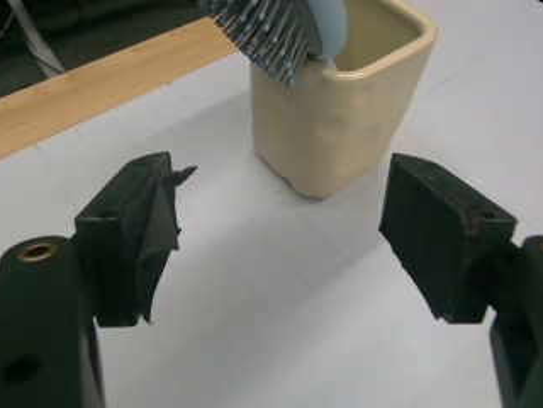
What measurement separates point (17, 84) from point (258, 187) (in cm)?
140.7

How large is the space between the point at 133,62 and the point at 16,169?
0.164m

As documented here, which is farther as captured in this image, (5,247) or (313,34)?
(5,247)

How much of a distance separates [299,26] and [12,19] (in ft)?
5.601

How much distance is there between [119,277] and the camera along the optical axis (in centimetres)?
7.8

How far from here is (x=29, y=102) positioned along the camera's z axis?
0.333m

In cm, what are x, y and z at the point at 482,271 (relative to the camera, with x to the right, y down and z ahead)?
(4.6, 1.5, 8.1)

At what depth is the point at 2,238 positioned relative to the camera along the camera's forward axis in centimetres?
23.5

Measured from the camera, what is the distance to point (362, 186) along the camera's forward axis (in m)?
0.271

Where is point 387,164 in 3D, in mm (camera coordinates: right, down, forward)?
(88, -30, 283)

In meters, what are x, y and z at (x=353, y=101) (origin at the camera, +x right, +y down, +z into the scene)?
(0.041, -0.051, 0.182)

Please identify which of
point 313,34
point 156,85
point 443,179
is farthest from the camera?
point 156,85

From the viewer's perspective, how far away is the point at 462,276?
0.265 feet

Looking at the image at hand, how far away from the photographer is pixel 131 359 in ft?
0.654

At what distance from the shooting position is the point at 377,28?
223mm

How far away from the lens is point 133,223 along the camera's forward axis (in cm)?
8.1

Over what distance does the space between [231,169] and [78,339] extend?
0.741 ft

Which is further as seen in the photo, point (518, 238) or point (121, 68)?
point (121, 68)

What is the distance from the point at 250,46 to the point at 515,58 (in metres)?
0.330

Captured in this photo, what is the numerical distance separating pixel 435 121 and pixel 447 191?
25.0 cm

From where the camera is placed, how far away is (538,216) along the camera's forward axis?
26.2cm

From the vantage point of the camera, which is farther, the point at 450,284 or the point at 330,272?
the point at 330,272

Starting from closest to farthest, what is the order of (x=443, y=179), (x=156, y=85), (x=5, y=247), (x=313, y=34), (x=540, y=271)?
1. (x=540, y=271)
2. (x=443, y=179)
3. (x=313, y=34)
4. (x=5, y=247)
5. (x=156, y=85)
